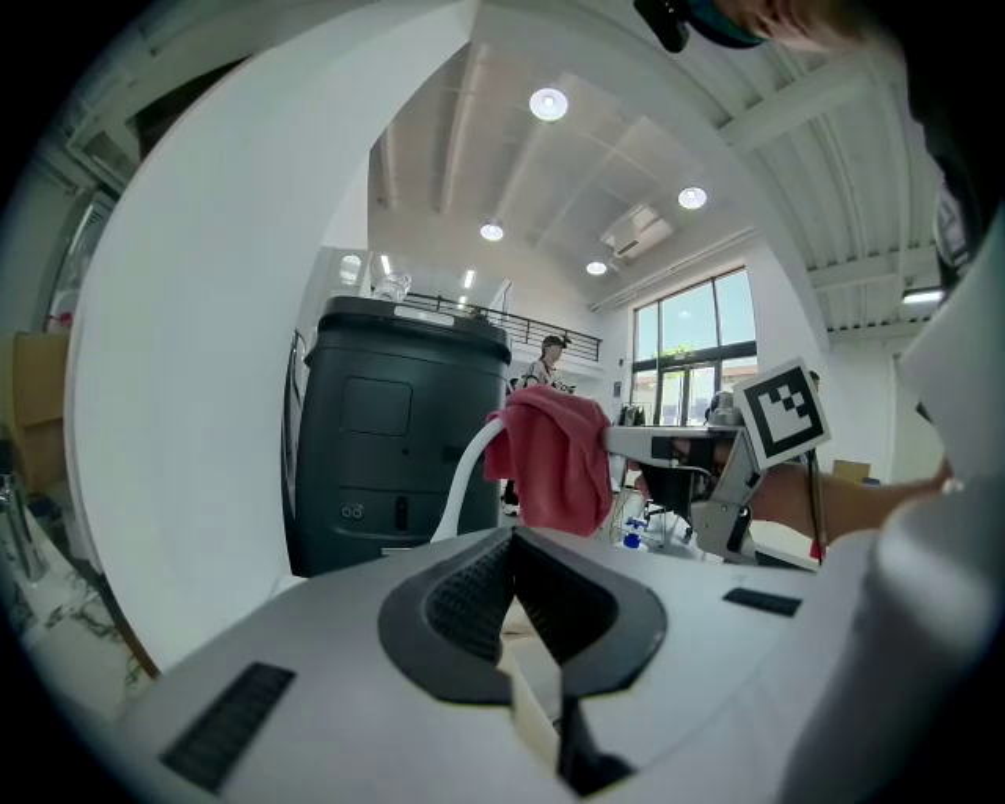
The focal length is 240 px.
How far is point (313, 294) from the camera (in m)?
1.28
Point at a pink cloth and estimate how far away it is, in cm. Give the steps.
Location: (550, 448)
Opposite edges: (486, 460), (606, 460)
Size in the image = 606 − 486 = 120 px
Real size ≈ 12.7 cm
Depth = focal length × real size ÷ size in the image = 240 × 12.7 ÷ 120 = 25.4 cm
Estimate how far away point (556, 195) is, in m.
3.71
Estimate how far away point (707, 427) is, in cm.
16.6
